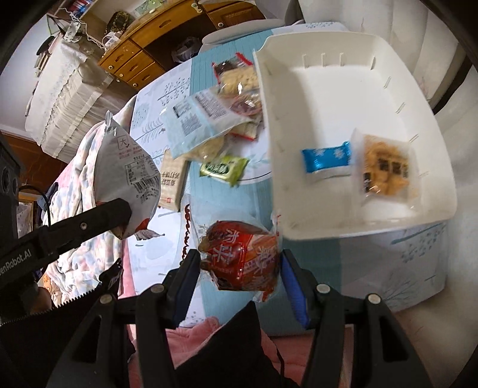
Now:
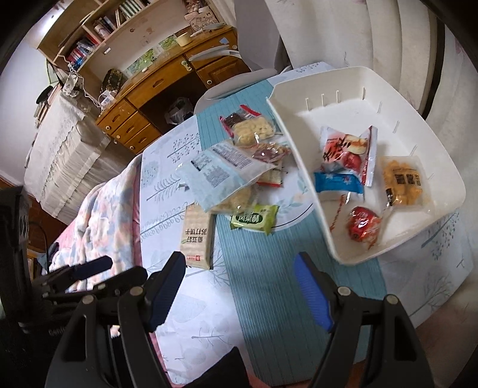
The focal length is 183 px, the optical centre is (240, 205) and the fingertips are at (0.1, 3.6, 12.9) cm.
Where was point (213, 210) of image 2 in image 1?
[186, 157]
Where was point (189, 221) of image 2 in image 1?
[166, 164]
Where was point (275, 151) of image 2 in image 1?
[251, 105]
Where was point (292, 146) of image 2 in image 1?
[264, 103]
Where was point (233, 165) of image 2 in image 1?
[208, 115]
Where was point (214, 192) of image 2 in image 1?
[185, 141]
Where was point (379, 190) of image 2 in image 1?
[357, 172]
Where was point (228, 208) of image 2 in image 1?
[197, 156]
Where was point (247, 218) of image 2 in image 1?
[214, 168]
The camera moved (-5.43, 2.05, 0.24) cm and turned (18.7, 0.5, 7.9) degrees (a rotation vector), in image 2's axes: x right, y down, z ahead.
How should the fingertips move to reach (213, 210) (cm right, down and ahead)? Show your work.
Match in image 1: (186, 157)
Lens distortion: too large to triangulate
Depth by eye ≈ 30.5 cm
Right of the camera = (x − centre x) × depth / focal length = (213 − 240) × 30.5 / 183 = -4.5 cm
Down from the camera = (y − centre y) × depth / focal length = (210 − 205) × 30.5 / 183 = 0.8 cm
From the fingertips = (right, down, depth) − fingertips = (-4.5, 0.8, 30.5) − (0.1, 3.6, 12.9) = (-4.6, -2.8, 17.6) cm
Would the fingertips close on that exact spot? no
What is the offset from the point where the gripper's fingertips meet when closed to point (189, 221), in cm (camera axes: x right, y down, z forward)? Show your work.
Match in image 1: (166, 164)
Lens distortion: too large to triangulate
Depth by eye ≈ 33.0 cm
Right of the camera ≈ -9.3 cm
Down from the camera ≈ 3.0 cm
From the fingertips = (right, down, depth) − fingertips = (-9.3, 3.0, 33.0) − (0.1, 3.6, 12.9) = (-9.4, -0.6, 20.1) cm
Would the fingertips close on that exact spot? no
